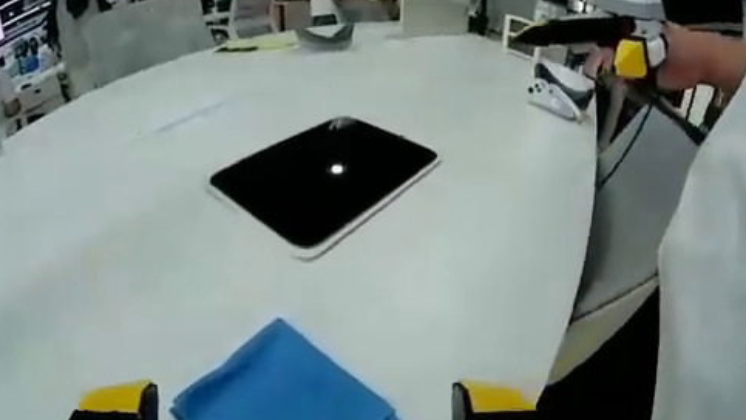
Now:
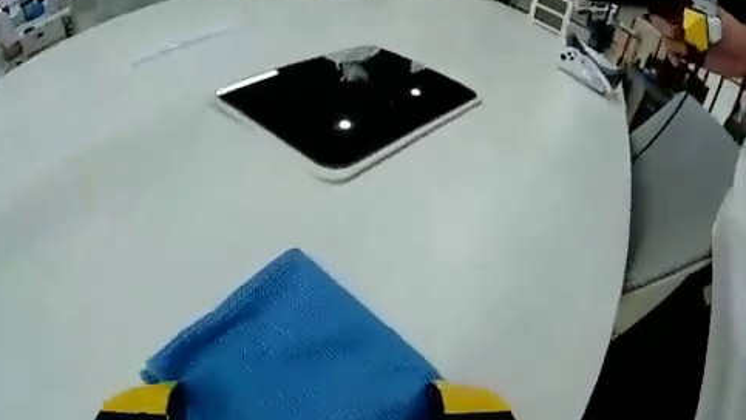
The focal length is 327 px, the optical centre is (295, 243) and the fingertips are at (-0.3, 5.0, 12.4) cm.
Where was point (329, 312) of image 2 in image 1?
[307, 368]
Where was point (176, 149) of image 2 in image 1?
[176, 231]
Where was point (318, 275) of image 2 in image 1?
[298, 340]
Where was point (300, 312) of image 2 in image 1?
[284, 368]
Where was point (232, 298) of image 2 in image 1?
[230, 359]
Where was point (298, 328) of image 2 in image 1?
[280, 377]
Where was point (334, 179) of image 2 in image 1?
[308, 257]
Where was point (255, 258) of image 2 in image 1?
[245, 329]
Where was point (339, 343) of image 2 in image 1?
[311, 386]
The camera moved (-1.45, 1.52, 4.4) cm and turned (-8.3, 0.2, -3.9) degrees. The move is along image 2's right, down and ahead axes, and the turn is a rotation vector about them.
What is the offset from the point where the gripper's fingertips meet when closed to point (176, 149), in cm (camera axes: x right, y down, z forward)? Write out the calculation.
Match in image 1: (176, 231)
Lens distortion: too large to triangulate
Depth ~ 23.1 cm
Right of the camera ~ -9.1 cm
Down from the camera ~ -7.2 cm
Offset = (right, down, depth) - fingertips = (-9.1, -7.2, 23.1) - (-0.3, 5.0, 12.4) = (-8.8, -12.2, 10.7) cm
Would closing now pinch that exact spot? no
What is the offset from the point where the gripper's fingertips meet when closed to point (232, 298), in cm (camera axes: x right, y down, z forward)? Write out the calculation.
Match in image 1: (230, 359)
Lens distortion: small
With the camera's turn undone = (230, 359) rotated by (8.3, -0.2, 3.9) degrees = (225, 304)
Disparity in x = 225 - 232 = -7 px, too small to triangulate
Depth ~ 14.0 cm
Right of the camera = (x - centre x) * depth / focal length = (232 - 295) * 14.0 / 327 = -2.7 cm
Down from the camera = (y - centre y) * depth / focal length = (298 - 243) * 14.0 / 327 = 2.4 cm
Offset = (right, down, depth) - fingertips = (-2.7, 2.4, 14.0) - (-0.3, 5.0, 12.4) = (-2.4, -2.6, 1.6) cm
Would closing now pinch that exact spot? no
